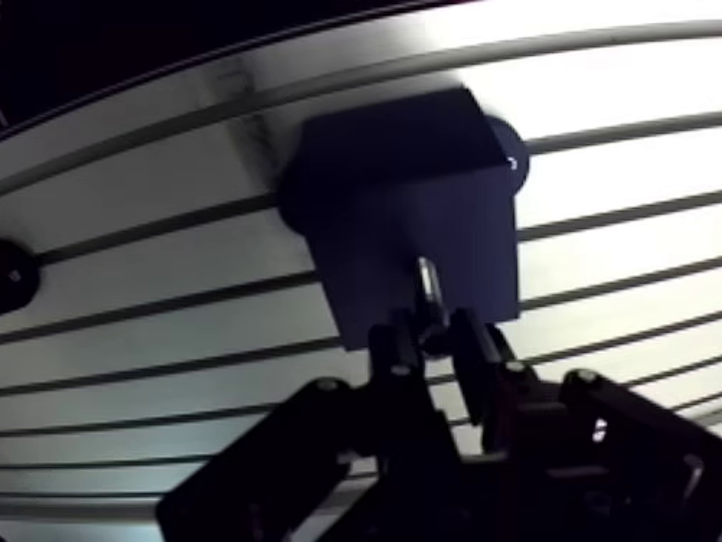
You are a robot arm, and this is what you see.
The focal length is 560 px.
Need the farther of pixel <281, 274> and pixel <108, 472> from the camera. Pixel <108, 472> lies farther out.
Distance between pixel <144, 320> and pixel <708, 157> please Roughly 0.336 m.
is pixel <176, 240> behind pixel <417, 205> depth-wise Yes.
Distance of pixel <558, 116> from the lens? Somewhere near 0.241 m.
